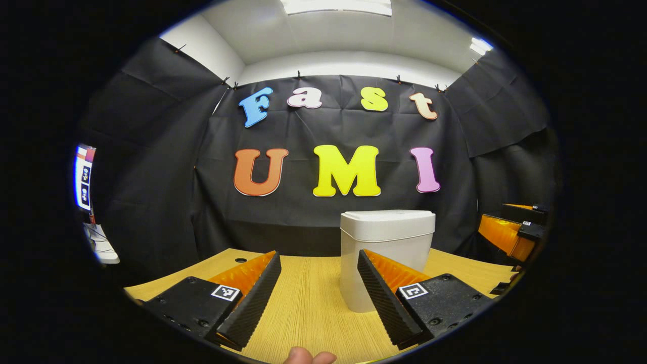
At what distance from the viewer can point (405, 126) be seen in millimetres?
837

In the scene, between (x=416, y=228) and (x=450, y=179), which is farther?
(x=450, y=179)

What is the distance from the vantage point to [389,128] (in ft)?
2.779

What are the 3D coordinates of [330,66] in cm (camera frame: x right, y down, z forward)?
(7.1, -105.9, 94.6)

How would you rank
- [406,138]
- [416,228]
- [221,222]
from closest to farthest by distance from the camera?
1. [416,228]
2. [221,222]
3. [406,138]

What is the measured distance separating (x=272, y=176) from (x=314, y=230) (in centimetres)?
36.2

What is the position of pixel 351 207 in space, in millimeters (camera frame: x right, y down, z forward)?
(142, 120, 756)

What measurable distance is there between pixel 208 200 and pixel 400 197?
39.96 inches

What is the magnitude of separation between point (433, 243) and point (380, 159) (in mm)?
646

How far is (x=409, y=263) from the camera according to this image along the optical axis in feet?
0.816

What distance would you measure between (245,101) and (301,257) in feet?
3.523

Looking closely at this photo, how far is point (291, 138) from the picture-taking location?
0.810 m

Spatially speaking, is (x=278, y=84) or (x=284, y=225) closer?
(x=284, y=225)

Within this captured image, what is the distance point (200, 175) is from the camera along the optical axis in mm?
688

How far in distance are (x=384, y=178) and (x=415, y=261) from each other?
1.953 ft

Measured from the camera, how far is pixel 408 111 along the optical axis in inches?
33.58

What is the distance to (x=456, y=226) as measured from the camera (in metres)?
0.666

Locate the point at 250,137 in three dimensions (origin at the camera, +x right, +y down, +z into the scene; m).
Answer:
(-0.392, -0.299, 0.799)

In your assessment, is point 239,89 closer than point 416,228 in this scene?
No

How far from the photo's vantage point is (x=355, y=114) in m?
0.838

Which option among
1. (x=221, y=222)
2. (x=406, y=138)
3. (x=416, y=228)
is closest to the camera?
(x=416, y=228)

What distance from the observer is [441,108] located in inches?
32.18

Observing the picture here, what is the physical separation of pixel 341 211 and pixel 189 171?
0.839 meters
